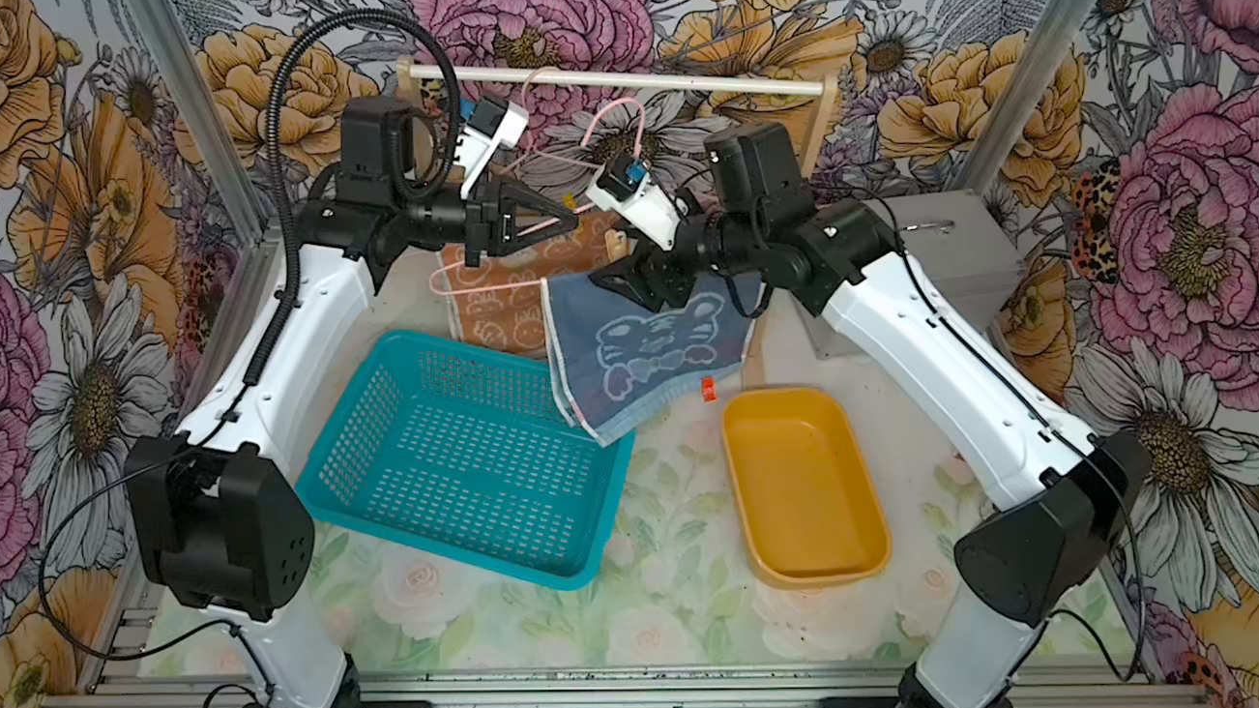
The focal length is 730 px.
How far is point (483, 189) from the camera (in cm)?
65.7
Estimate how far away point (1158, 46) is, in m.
0.84
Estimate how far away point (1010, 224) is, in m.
1.12
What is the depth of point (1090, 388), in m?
0.95
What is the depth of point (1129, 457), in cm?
45.6
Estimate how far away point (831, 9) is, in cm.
98.8
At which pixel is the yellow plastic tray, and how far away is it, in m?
(807, 495), 0.923 m
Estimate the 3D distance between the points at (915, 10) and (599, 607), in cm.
87.2
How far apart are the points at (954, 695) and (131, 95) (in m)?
1.12
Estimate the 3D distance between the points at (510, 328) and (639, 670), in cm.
45.4
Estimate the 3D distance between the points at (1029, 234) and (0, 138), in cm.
128.1
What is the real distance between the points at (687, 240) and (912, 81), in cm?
63.3
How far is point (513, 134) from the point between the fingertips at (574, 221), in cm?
10.2
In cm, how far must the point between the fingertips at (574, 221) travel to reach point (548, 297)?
10.8
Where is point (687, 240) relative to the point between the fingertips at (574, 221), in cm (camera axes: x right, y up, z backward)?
10.0, -2.0, 3.8
